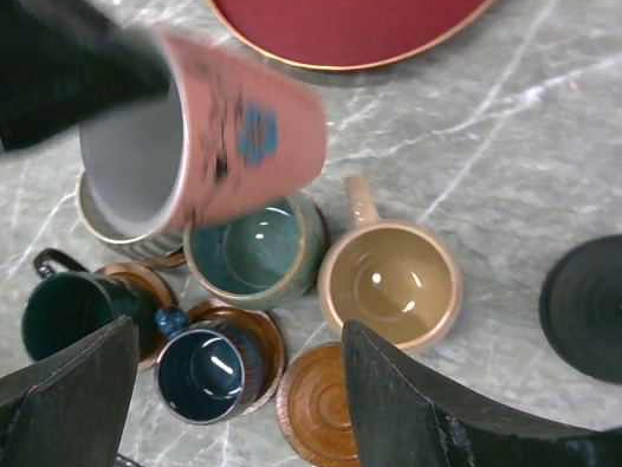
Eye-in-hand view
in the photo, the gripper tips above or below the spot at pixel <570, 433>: Above.
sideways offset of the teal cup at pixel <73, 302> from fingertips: Left 0.158 m.
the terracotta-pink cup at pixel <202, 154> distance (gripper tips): 0.063 m.
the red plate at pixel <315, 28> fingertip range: 0.369 m.
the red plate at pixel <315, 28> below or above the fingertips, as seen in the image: Above.
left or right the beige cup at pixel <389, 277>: Right.
